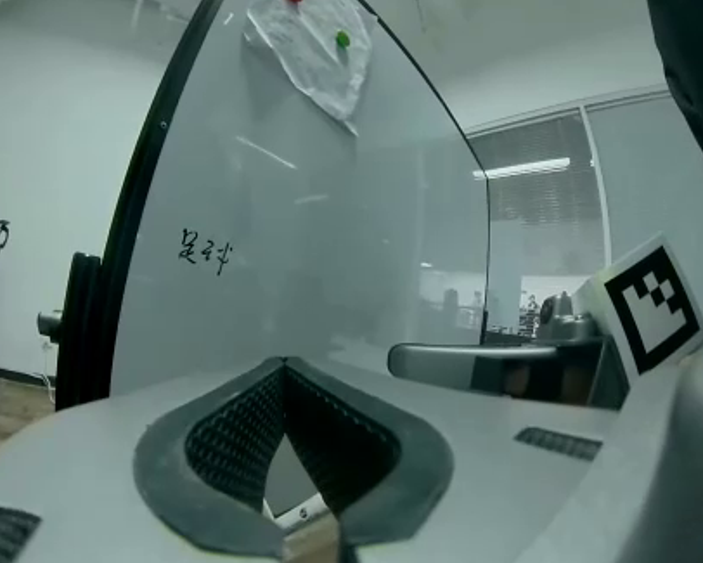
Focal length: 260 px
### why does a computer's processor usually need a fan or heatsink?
it gets hot while working, and the cooling keeps it from overheating or slowing down.

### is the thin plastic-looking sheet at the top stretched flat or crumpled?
crumpled

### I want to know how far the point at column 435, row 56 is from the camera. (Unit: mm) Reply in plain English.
Close to 2024 mm.

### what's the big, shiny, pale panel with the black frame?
it's a whiteboard.

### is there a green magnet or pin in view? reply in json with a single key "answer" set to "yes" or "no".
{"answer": "yes"}

